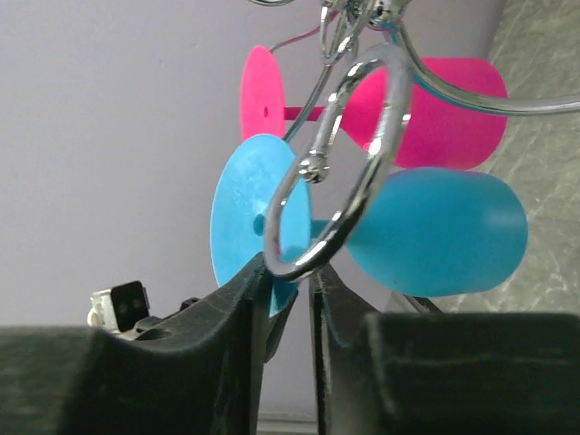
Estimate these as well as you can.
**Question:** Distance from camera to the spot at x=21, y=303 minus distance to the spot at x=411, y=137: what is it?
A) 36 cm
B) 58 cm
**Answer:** A

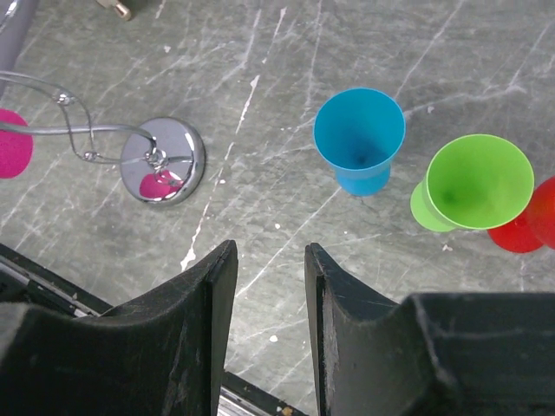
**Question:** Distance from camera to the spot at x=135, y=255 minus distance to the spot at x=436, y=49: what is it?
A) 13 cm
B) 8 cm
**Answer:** B

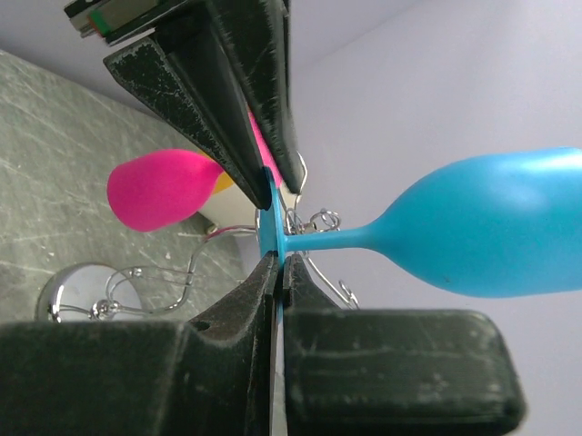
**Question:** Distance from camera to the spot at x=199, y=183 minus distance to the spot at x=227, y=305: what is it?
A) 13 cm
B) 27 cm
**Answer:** B

